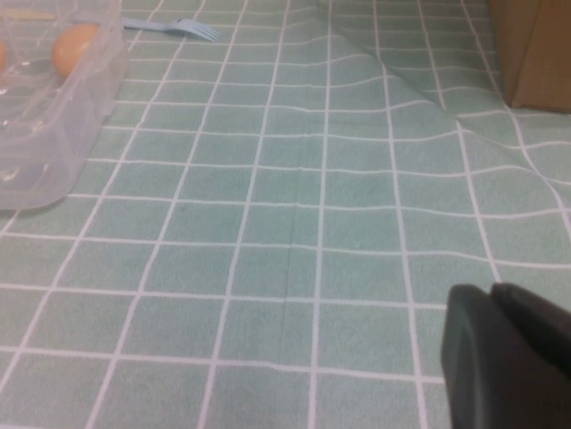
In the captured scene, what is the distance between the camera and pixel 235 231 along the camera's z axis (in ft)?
1.055

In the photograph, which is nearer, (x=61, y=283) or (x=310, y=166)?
(x=61, y=283)

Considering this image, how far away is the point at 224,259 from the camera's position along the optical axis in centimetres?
30.5

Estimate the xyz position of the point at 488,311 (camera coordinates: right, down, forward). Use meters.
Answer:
(0.036, 0.016, 0.094)

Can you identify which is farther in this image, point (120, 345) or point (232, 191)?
point (232, 191)

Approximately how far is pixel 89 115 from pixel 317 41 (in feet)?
0.785

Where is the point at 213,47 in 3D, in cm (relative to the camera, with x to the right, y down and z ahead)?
(-6.0, -16.2, 50.7)

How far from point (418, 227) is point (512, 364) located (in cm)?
24.5

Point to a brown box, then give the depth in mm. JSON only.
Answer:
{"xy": [536, 54], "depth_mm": 388}

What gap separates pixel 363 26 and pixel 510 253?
0.325 metres

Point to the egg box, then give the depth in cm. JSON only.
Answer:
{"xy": [53, 133], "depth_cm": 31.2}

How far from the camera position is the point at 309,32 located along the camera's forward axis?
0.526 metres

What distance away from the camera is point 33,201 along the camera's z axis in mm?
332

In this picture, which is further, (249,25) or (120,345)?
(249,25)

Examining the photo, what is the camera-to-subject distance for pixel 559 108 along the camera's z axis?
413mm

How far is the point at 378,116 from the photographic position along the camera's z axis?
412 mm

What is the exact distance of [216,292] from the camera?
287mm

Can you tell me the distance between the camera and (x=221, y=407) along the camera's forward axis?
239 millimetres

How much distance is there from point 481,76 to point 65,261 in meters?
0.365
